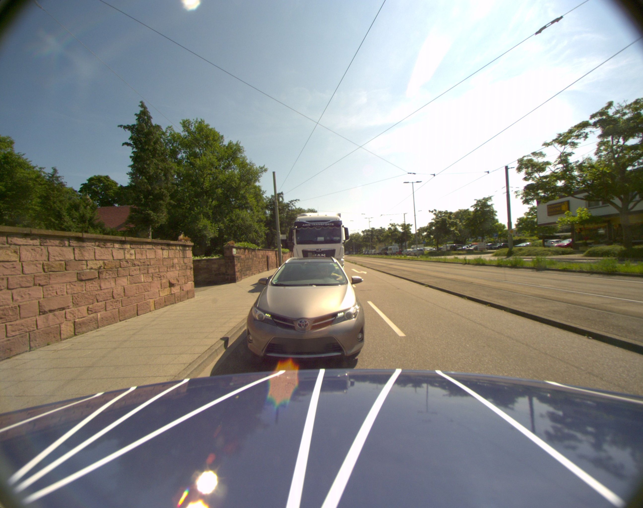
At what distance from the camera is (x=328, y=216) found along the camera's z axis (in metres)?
11.7

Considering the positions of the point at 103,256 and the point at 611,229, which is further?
the point at 611,229

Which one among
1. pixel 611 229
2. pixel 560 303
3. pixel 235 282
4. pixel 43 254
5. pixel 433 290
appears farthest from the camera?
pixel 611 229

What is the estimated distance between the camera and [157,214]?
46.5 feet

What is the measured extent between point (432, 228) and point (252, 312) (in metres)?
48.8

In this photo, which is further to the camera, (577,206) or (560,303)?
(577,206)

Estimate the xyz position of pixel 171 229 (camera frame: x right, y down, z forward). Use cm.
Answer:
(-2121, -380, 3163)

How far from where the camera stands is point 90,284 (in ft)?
14.8

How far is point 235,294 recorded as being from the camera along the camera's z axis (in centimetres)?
948

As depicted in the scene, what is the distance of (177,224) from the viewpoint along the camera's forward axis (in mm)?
32235

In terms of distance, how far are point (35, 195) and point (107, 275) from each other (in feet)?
117

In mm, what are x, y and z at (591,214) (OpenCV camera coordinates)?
(28431, -4451, 23913)

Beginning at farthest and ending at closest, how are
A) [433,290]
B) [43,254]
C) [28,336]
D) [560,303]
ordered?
[433,290]
[560,303]
[43,254]
[28,336]

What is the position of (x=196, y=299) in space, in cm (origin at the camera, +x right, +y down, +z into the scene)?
(-476, 163, 853)

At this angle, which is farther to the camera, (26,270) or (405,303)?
(405,303)

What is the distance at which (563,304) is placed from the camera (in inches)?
231

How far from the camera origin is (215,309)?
6734 mm

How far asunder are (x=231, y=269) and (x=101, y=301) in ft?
25.3

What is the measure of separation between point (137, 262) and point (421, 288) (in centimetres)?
995

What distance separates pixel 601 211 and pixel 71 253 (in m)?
38.4

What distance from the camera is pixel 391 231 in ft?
219

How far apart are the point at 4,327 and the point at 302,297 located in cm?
435

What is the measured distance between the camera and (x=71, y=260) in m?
4.22
